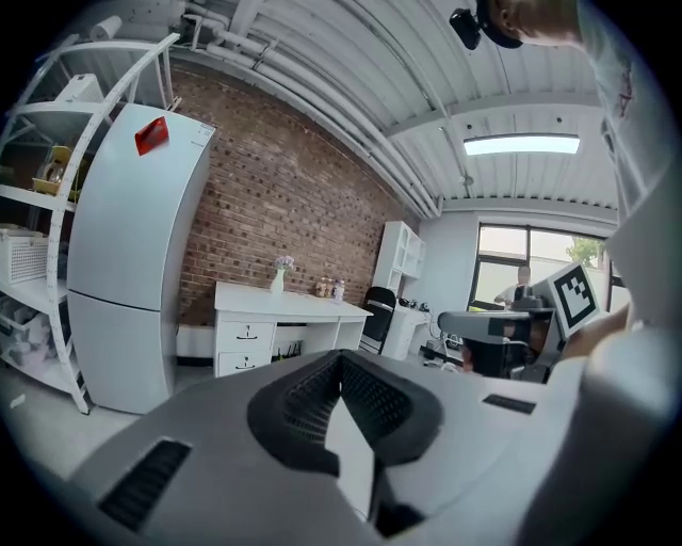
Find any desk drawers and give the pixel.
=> (245, 343)
